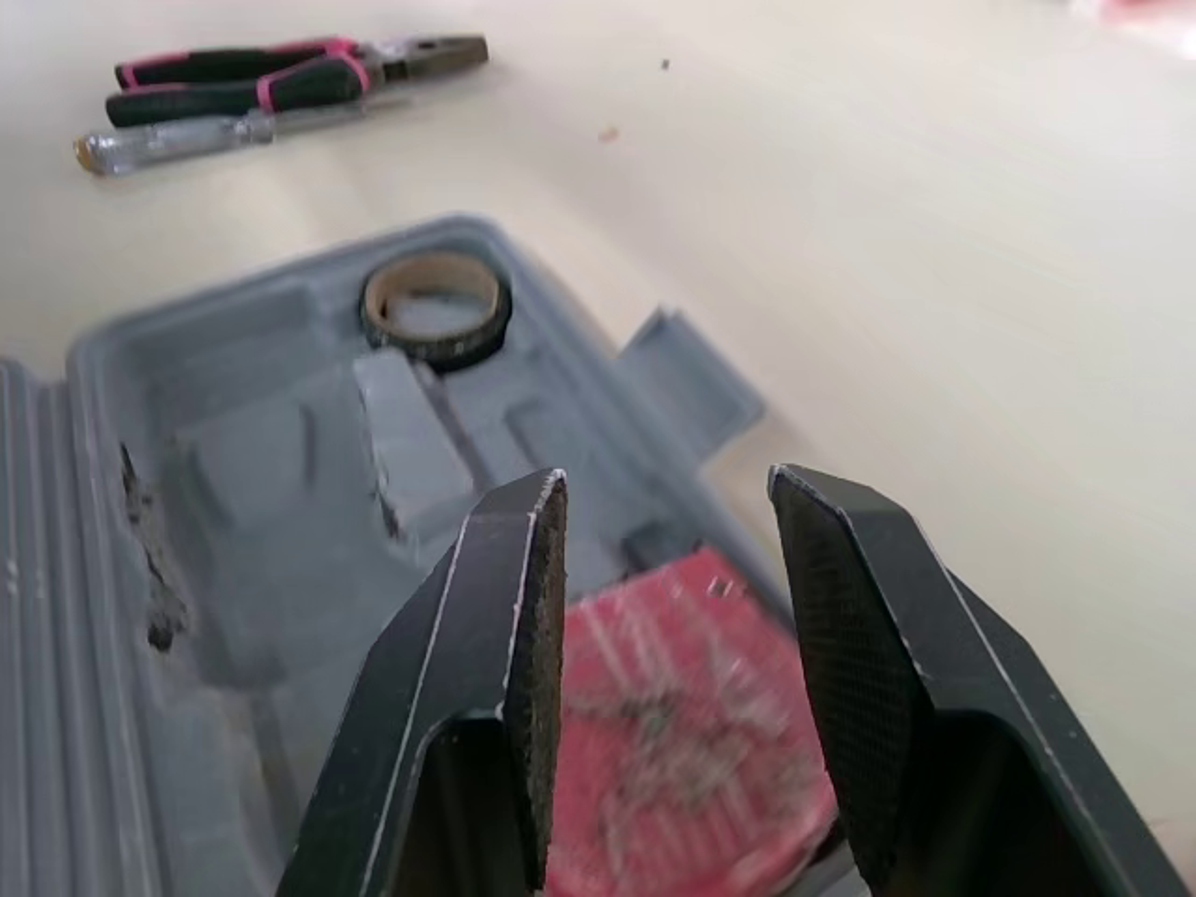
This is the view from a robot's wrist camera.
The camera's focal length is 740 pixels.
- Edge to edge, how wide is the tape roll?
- About 4.0 cm.
